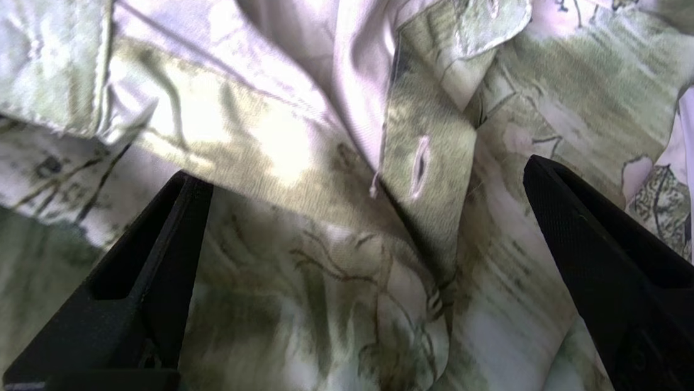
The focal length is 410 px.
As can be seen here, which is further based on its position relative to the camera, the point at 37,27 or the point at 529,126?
the point at 529,126

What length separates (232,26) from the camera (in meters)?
0.108

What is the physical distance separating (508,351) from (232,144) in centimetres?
12.2

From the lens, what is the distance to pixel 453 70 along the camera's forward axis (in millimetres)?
154

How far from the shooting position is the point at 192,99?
11.0 cm

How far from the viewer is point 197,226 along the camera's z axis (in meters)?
0.119

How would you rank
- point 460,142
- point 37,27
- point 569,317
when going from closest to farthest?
point 37,27 → point 460,142 → point 569,317

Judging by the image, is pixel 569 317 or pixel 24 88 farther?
pixel 569 317

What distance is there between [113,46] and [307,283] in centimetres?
9.0

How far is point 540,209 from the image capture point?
5.01 inches

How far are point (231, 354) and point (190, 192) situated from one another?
0.177 ft

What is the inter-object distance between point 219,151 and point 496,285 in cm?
11.4

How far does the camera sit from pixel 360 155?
12.5 cm

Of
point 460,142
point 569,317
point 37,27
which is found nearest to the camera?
point 37,27

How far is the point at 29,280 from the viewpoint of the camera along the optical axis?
10.1 cm

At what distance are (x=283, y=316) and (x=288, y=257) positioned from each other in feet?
0.063

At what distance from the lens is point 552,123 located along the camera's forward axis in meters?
0.169

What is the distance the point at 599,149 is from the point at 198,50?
15.3cm

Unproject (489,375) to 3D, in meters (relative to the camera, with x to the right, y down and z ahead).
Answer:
(0.052, 0.066, 0.151)

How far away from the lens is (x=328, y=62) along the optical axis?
133mm

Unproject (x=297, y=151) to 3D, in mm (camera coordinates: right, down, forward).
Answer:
(-14, -13, 116)

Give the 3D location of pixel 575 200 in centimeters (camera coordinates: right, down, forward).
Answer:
(6.1, 0.1, 11.0)

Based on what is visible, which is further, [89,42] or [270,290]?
[270,290]
